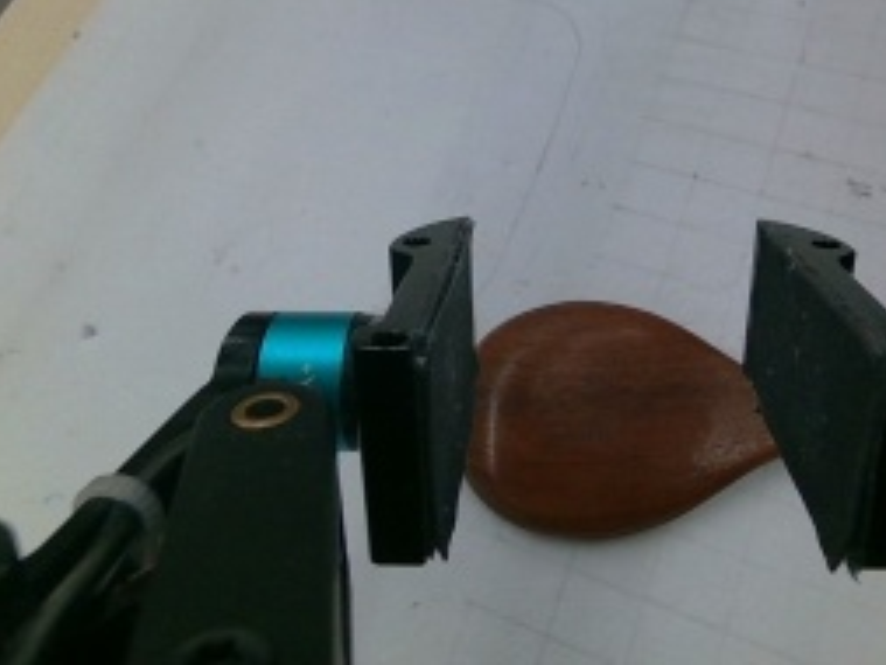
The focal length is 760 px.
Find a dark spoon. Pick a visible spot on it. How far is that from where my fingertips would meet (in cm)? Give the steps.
Where the fingertips would meet: pixel (604, 294), depth ≈ 11.4 cm
Dark spoon: pixel (607, 414), depth ≈ 22.8 cm
Ahead = object depth − fingertip depth = 22.8 − 11.4 = 11.4 cm
Right of the fingertips ≈ 1.1 cm
Down from the fingertips ≈ 4.4 cm
Straight-line distance = √(ahead² + right² + down²) = √(11.4² + 1.1² + 4.4²) = 12.3 cm
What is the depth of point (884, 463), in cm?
7.4
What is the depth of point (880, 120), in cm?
27.2
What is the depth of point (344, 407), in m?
0.079
